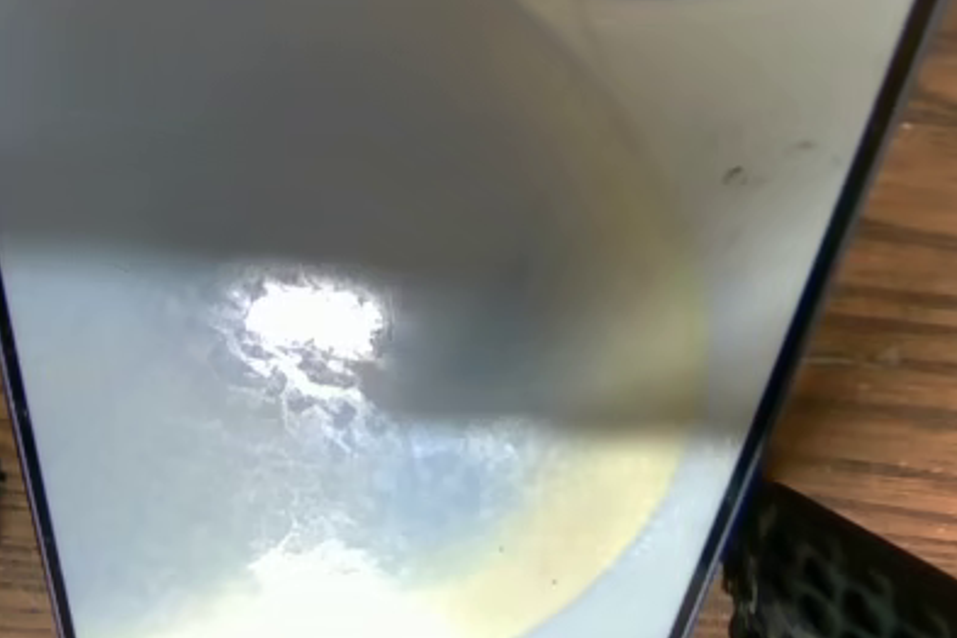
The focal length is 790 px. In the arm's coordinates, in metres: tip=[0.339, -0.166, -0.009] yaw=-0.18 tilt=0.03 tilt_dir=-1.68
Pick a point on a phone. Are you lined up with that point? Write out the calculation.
Phone: at (424, 66)
Going straight down, the gripper lands at: (356, 515)
Offset right in the picture ≈ 0.005 m
Offset up in the picture ≈ 0.056 m
Picture right, in the arm's axes = (cos(yaw), sin(yaw)) = (cos(-0.18), sin(-0.18)) = (0.984, -0.179)
Picture up, in the arm's axes = (-sin(yaw), cos(yaw)) = (0.179, 0.984)
Move = offset right · picture right + offset up · picture up = 0.005 · (0.984, -0.179) + 0.056 · (0.179, 0.984) = (0.015, 0.054) m
New position = tip + move = (0.339, -0.166) + (0.015, 0.054) = (0.354, -0.112) m
Length of the move = √(0.015² + 0.054²) = 0.056 m
Lined up (within 0.02 m)? 0.056 ≥ 0.02, so no
